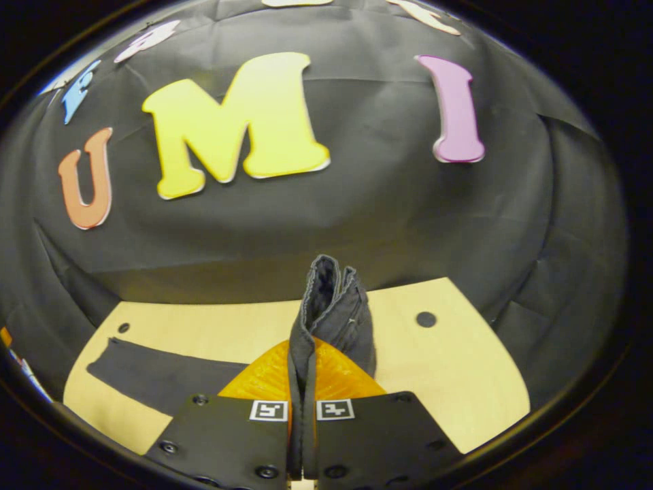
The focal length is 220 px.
In this image, the depth of point 151,170 is roughly 250 millimeters.
Looking through the camera, point 345,121 is about 250 millimeters away.
As far as I can tell, point 190,229 is 295 millimeters from the camera.
For point 332,107 versus point 177,228, the deeper object is point 177,228.
The depth at point 170,217 is 285 millimeters.
